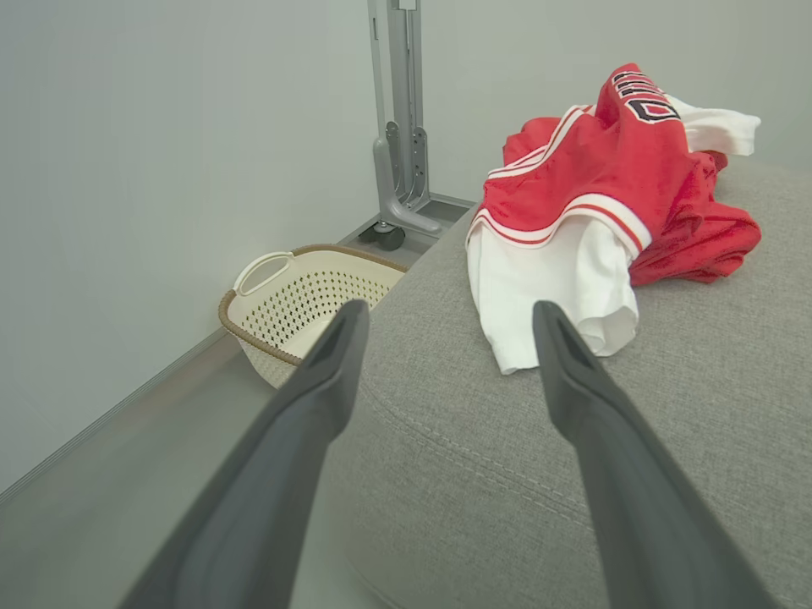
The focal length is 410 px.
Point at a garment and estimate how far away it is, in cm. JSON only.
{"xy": [600, 221], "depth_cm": 24.0}
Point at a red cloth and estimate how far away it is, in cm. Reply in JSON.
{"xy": [600, 163], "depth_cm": 27.3}
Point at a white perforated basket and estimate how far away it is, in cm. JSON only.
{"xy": [277, 314], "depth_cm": 69.8}
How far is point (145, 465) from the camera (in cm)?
55.2
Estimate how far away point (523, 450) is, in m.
0.215
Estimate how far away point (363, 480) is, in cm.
25.4
